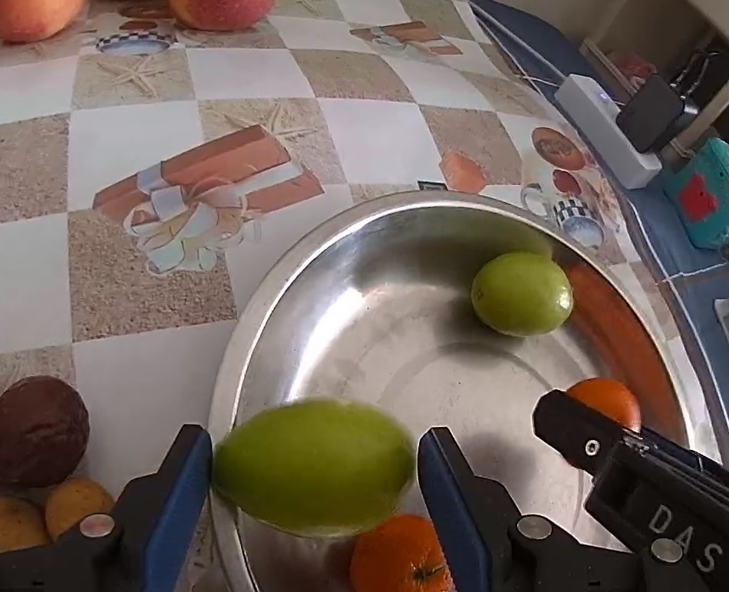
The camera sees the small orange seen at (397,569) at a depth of 12.9 cm.
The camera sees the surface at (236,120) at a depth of 22.0 cm.
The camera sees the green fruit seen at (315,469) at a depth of 10.0 cm.
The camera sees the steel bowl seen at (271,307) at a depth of 15.1 cm.
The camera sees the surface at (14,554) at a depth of 5.7 cm.
